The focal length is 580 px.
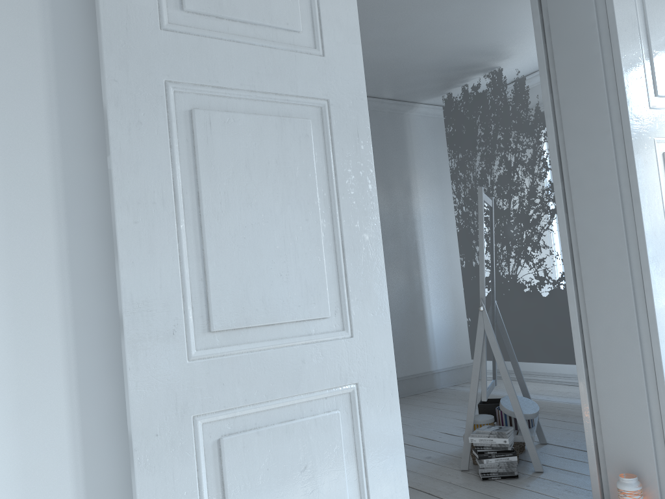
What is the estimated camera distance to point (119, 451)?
118 cm

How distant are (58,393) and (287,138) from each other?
749mm

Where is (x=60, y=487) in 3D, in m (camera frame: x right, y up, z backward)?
(-0.53, -0.44, -1.12)

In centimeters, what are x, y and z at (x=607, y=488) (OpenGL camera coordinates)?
(115, -95, -240)

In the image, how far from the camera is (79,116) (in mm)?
1211

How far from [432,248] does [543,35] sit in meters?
3.32

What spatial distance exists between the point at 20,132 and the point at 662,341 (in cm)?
221

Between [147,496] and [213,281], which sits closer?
[147,496]

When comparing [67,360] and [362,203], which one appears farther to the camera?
[362,203]

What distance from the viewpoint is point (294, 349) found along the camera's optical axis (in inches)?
52.7

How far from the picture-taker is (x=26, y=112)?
3.80 feet

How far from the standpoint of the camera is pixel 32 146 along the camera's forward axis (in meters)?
1.16

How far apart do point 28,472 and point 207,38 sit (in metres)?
0.97

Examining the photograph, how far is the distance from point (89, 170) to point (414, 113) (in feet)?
16.2

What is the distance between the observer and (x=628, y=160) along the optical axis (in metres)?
2.25

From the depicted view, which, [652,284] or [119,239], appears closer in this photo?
[119,239]

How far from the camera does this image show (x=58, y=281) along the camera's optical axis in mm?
1156

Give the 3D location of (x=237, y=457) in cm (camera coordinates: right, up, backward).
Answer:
(-20, -42, -124)

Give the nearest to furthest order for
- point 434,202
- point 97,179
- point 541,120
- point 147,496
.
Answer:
1. point 147,496
2. point 97,179
3. point 541,120
4. point 434,202

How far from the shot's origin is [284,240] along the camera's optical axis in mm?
1357

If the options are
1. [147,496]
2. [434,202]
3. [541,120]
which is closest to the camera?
[147,496]

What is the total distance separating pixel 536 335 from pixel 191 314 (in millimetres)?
4129

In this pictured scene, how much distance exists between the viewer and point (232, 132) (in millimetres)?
1313
